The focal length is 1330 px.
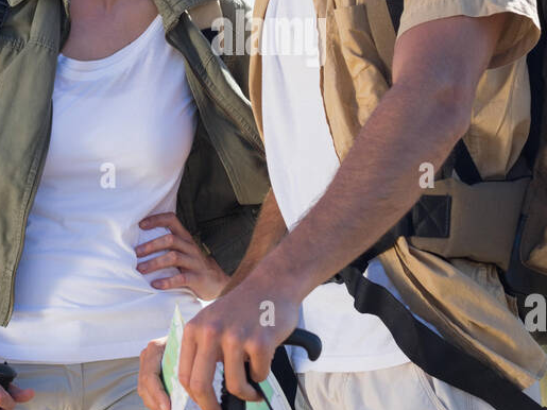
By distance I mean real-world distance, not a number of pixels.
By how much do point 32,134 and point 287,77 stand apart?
2.89 feet

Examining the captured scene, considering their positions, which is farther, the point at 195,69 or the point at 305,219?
the point at 195,69

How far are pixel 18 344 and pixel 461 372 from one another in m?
1.46

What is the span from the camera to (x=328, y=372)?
9.11 ft

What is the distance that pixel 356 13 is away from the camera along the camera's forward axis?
104 inches

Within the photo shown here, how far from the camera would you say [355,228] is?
7.47 feet

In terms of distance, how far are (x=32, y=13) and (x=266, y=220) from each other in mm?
987

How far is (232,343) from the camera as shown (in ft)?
7.15

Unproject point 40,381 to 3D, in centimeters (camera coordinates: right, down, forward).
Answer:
(-61, 46, 357)

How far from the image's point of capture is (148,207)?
12.0ft

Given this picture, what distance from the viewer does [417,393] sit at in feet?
8.66

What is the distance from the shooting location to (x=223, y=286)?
3.69 m

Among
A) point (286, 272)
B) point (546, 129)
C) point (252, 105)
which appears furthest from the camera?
point (252, 105)

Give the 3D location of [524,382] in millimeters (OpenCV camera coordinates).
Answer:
(486, 343, 2626)

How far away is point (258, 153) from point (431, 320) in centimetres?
122

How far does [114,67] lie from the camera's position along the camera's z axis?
12.3ft

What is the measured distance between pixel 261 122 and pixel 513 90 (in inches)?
28.3

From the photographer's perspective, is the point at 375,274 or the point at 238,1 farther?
the point at 238,1

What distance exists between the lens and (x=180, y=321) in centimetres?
244

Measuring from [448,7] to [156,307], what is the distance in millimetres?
1539

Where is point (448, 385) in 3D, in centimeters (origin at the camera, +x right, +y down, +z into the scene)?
(34, 35, 262)

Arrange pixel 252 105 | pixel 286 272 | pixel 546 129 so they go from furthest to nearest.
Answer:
1. pixel 252 105
2. pixel 546 129
3. pixel 286 272

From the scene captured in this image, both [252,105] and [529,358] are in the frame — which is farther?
[252,105]
